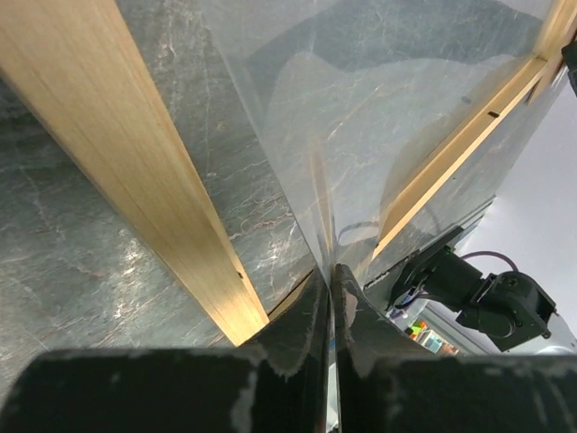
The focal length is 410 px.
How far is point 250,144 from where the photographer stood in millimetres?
125

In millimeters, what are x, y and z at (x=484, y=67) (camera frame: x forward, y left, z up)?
(243, -124, 95)

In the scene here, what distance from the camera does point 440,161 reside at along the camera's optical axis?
0.280 meters

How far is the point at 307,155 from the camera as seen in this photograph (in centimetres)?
15.2

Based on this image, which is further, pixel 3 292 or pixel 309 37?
pixel 309 37

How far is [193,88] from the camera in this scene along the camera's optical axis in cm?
9.9

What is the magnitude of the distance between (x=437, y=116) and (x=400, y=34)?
9.5 cm

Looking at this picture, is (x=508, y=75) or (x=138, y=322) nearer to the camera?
(x=138, y=322)

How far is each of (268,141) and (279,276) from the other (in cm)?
8.5

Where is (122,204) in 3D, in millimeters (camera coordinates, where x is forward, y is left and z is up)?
(101, 39, 3)

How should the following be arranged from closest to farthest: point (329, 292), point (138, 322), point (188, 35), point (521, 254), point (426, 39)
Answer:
point (188, 35) → point (329, 292) → point (138, 322) → point (426, 39) → point (521, 254)

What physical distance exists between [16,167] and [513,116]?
446 millimetres

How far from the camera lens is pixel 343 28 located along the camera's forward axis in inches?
4.91

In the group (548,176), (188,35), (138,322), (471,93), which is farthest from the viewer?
(548,176)

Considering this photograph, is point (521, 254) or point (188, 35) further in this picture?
point (521, 254)

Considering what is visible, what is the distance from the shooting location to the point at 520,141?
55.7 cm

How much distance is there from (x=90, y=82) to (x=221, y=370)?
0.220 feet

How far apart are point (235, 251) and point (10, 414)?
11.8 centimetres

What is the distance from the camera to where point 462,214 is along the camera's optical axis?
529 mm

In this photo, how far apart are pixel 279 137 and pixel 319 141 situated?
25mm

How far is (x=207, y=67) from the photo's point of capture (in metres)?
0.098

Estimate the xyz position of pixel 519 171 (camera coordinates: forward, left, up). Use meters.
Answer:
(0.686, -0.417, 0.082)

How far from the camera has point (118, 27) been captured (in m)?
0.077
